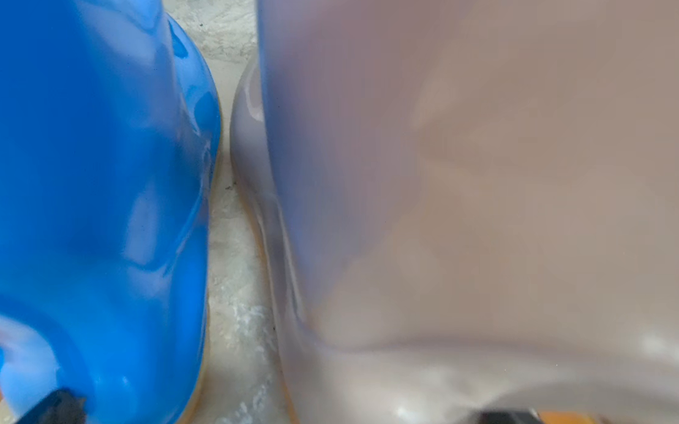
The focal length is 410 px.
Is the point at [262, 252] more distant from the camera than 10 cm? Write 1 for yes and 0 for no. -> 1
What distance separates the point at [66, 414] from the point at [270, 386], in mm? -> 93 mm
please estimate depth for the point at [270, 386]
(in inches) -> 6.7 in
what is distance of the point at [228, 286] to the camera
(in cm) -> 19.0 cm
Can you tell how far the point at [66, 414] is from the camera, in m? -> 0.085 m
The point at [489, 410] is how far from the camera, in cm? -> 10.9 cm
